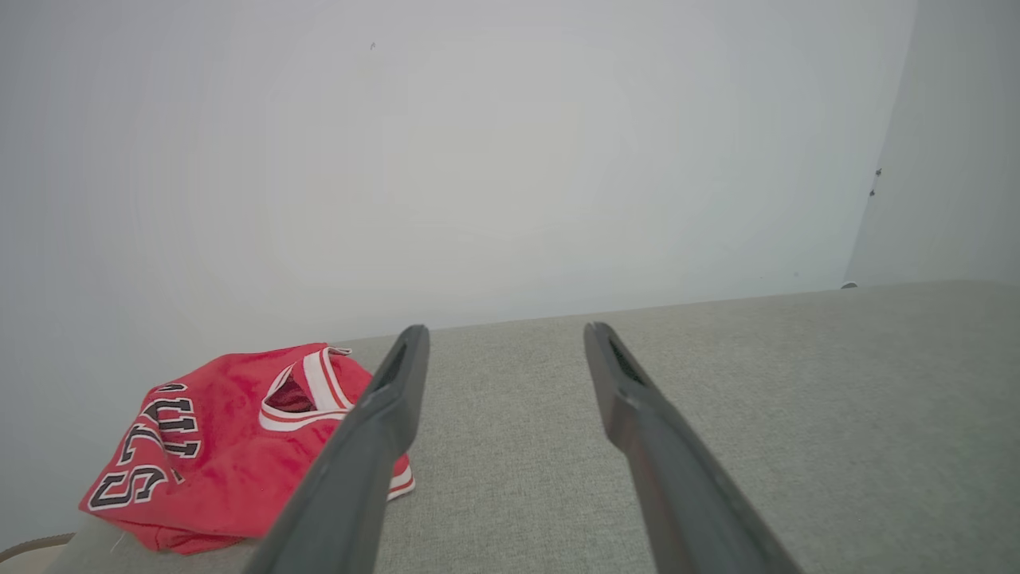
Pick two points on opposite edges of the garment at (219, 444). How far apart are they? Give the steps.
Physical span: about 17.9 cm
Edges: (149, 548), (285, 349)
Apparent span = sqrt((285 - 149)^2 + (548 - 349)^2) = 241 px
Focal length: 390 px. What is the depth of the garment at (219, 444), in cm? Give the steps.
Depth = focal length * physical span / apparent span = 390 * 17.9 / 241 = 29.0 cm
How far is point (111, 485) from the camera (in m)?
0.240
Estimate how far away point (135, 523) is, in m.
0.228
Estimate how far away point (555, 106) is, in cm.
53.2
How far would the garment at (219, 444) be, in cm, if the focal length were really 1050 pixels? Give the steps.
Depth = focal length * physical span / apparent span = 1050 * 17.9 / 241 = 78.0 cm
